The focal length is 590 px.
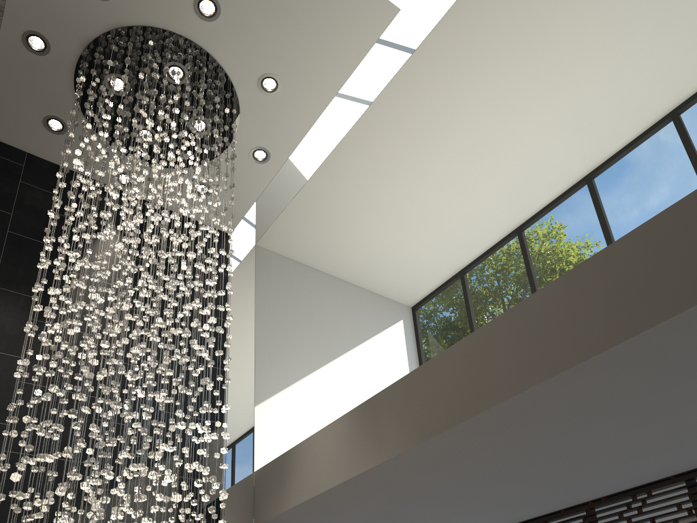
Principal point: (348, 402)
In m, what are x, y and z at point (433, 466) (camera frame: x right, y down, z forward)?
(0.57, 0.43, 3.97)

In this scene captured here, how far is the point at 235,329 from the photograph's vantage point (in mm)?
5822

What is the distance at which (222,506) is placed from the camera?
3350 millimetres

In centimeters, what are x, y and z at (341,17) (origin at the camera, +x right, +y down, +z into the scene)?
(-5, -284, 433)

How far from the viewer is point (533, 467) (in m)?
4.13

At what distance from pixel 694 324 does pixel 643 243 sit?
1.41 ft

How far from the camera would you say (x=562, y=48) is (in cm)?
466

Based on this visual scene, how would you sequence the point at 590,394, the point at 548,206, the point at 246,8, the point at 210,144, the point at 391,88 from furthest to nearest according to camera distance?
1. the point at 548,206
2. the point at 210,144
3. the point at 391,88
4. the point at 246,8
5. the point at 590,394

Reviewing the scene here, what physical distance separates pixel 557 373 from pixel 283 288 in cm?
412

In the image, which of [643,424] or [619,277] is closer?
[619,277]

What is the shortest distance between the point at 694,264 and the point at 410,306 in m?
5.36

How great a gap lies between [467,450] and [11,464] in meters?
3.17

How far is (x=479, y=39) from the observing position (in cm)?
455

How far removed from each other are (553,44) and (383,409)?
3257 mm

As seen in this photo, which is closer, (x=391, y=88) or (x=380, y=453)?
(x=380, y=453)

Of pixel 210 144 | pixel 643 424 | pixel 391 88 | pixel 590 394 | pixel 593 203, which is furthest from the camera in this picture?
pixel 593 203

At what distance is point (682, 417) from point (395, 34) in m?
3.46

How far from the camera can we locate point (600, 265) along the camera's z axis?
9.19 ft

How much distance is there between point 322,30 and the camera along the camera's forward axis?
14.5ft

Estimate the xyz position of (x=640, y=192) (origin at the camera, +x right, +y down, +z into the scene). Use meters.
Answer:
(2.66, -1.92, 5.36)

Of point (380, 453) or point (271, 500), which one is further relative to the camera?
point (271, 500)

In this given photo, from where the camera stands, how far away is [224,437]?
12.1 ft

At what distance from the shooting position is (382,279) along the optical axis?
716 centimetres
